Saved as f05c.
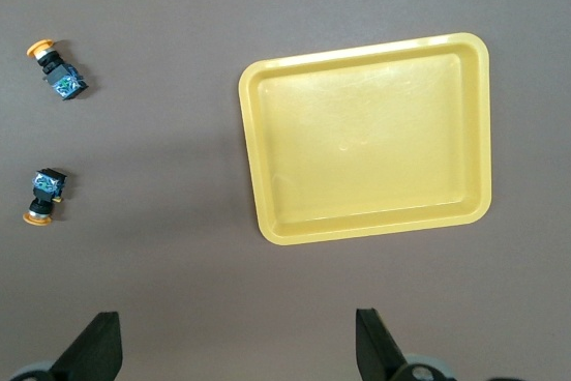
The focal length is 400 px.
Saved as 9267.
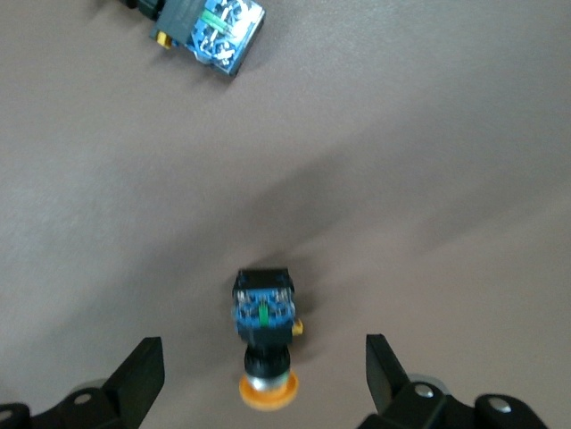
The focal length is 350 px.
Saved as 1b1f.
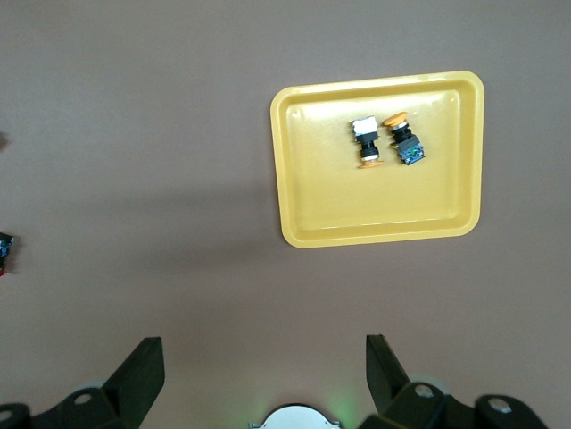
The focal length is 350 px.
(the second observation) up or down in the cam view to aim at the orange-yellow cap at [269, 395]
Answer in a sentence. Aiming the end effector at the orange-yellow cap at [269, 395] requires, in the camera image, a move down.
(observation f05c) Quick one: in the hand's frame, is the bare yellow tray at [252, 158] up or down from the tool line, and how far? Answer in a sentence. According to the wrist camera, the bare yellow tray at [252, 158] sits relative to the claw's center line at 3.1 cm up.
